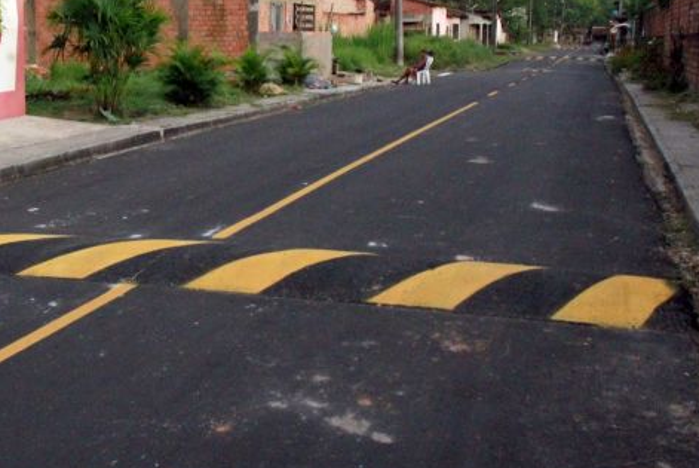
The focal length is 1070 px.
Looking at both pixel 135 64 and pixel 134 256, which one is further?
pixel 135 64

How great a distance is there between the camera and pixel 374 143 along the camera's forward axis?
649 inches

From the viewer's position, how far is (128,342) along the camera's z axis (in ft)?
20.1

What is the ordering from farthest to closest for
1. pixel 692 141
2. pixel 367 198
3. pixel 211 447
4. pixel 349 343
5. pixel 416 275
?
pixel 692 141 > pixel 367 198 > pixel 416 275 > pixel 349 343 > pixel 211 447

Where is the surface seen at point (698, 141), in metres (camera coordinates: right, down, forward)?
(4.97, -1.32, 15.83)

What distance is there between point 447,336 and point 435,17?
2785 inches

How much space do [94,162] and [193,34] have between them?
60.2ft

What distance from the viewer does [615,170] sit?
1383 cm

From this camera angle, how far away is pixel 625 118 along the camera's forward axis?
2221 cm

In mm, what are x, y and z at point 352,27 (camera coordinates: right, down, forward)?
(138, -10184, 53060)

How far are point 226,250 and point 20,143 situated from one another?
7589 millimetres

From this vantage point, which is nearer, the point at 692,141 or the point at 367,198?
the point at 367,198

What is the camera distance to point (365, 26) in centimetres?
5687

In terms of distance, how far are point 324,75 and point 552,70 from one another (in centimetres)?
2087

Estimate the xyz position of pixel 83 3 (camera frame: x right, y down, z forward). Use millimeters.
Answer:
(-4511, -3915, 17918)

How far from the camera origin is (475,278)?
7725mm

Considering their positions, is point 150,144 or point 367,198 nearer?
point 367,198

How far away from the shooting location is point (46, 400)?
17.0 feet

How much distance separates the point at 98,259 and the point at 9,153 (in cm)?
635

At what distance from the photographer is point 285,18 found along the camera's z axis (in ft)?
113

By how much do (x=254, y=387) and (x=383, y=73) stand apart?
36.5 meters

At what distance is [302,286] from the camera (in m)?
7.45

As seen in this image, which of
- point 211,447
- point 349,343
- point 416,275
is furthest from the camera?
point 416,275
